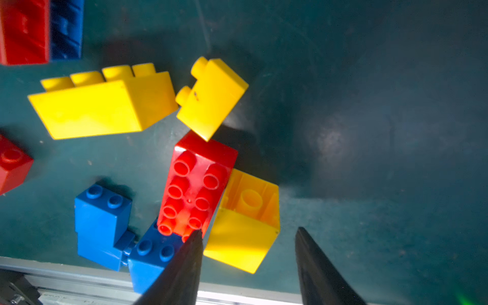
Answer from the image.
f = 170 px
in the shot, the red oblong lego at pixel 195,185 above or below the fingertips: Above
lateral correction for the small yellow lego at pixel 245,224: Right by 0.002 m
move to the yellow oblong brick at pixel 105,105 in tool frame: Left by 0.058 m, up by 0.068 m, forward by 0.011 m
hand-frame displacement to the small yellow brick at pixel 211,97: Left by 0.014 m, up by 0.069 m, forward by 0.021 m
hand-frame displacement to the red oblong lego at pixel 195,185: Left by 0.027 m, up by 0.023 m, forward by 0.017 m
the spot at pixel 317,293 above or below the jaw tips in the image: Below
